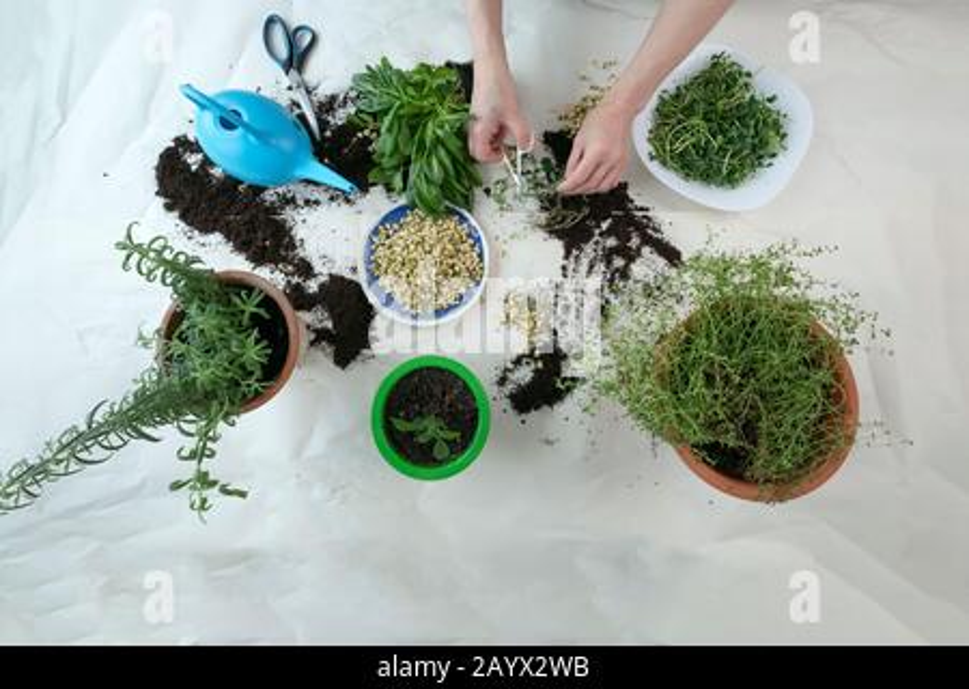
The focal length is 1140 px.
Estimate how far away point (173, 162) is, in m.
1.596
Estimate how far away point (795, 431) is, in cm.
130.7
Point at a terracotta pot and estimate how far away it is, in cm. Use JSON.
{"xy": [812, 474], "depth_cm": 135.1}
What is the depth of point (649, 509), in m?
1.551
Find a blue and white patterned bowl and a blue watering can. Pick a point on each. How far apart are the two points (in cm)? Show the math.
Blue and white patterned bowl: at (401, 308), depth: about 156.5 cm
Blue watering can: at (257, 141), depth: about 148.5 cm
Gap in the image plane: about 28.3 cm
Depth gap = 156.5 - 148.5 = 8.0 cm
Total distance = sqrt(gap in the image plane^2 + depth gap^2) = sqrt(28.3^2 + 8.0^2) = 29.4 cm
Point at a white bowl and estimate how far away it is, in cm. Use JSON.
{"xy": [765, 175], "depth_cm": 156.0}
